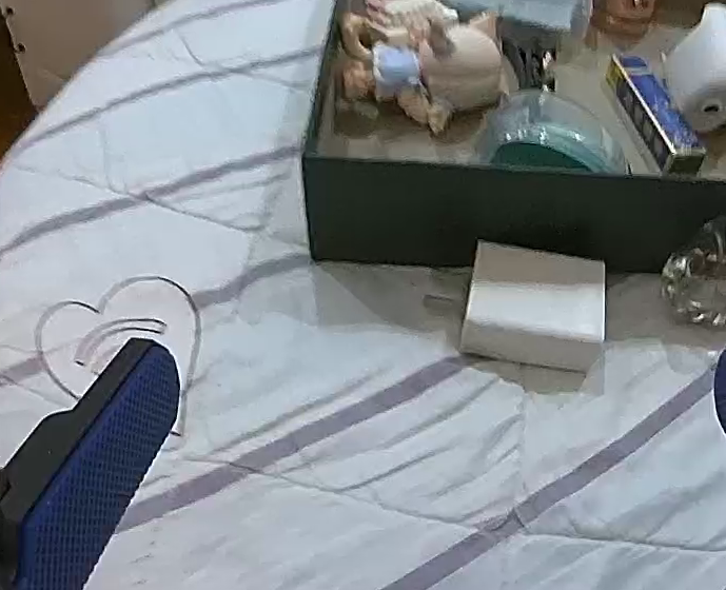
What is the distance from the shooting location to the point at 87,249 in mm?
253

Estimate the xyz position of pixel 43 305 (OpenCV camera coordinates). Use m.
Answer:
(-0.126, 0.009, 0.236)

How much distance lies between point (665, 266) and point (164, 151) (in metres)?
0.225

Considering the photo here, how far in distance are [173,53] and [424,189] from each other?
19.5 centimetres

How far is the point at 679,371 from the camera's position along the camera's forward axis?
0.226 m

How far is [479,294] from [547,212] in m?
0.038

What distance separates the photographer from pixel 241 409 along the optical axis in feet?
0.715

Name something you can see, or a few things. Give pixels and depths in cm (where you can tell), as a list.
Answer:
- shallow dark green rectangular box (604, 220): 22.6 cm
- white rectangular charger block (535, 319): 22.0 cm
- round teal glass dish (550, 142)
- narrow blue carton (655, 114): 28.7 cm

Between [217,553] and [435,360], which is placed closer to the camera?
[217,553]

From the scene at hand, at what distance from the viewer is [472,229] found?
0.235 meters

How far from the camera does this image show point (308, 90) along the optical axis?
1.040 ft

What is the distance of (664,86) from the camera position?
1.001 ft

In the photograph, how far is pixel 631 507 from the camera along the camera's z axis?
19.6 cm

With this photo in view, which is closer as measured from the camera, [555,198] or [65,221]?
[555,198]

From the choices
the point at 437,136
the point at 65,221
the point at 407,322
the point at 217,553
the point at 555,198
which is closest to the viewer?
the point at 217,553

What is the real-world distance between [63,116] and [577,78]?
0.909 feet

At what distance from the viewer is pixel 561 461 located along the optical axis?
8.13 inches

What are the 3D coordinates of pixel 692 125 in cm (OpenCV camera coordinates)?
(16.8, -8.1, 29.2)
